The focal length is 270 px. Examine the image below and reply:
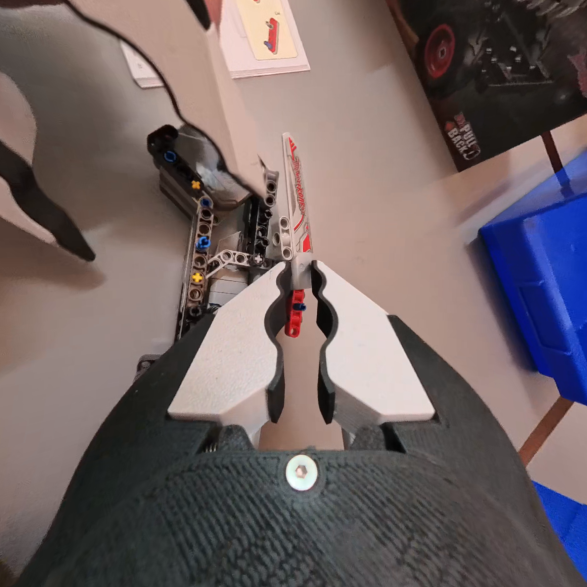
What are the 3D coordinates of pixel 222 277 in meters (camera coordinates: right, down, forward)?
(-0.040, -0.010, 0.154)

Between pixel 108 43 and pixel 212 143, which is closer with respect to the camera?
pixel 212 143

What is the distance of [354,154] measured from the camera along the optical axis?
223 mm

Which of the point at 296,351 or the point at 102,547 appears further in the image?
the point at 296,351

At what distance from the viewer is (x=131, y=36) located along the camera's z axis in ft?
0.25

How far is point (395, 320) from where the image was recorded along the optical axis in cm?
9.1

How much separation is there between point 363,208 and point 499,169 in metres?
0.18

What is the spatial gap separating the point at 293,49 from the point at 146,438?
0.876 ft

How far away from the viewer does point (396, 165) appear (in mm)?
237

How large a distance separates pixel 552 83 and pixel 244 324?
263mm

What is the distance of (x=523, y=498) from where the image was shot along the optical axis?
0.05m

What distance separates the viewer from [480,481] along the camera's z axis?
0.05 metres

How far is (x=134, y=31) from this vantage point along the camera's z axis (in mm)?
74

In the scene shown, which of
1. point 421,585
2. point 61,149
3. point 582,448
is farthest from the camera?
point 582,448

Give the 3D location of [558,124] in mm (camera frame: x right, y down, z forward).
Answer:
(191, -122, 183)

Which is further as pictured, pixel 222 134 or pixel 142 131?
pixel 142 131

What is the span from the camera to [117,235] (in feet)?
0.56

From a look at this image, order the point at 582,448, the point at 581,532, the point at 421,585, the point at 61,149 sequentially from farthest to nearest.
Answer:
the point at 582,448
the point at 581,532
the point at 61,149
the point at 421,585

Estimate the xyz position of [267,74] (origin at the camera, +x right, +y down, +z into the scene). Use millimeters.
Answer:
(-19, -166, 198)

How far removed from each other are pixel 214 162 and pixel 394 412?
0.14 meters

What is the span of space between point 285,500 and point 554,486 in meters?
0.45

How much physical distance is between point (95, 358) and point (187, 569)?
0.16 metres

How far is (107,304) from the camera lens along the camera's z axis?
0.17m
